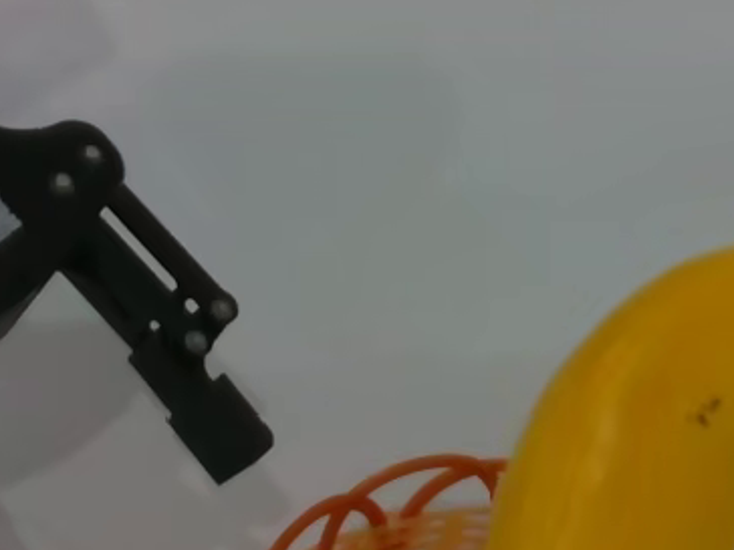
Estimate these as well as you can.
Q1. Quick one: how much further out is pixel column 353, row 47 than pixel column 87, row 359? (Unit: inches) Digits only.
A1. 4.0

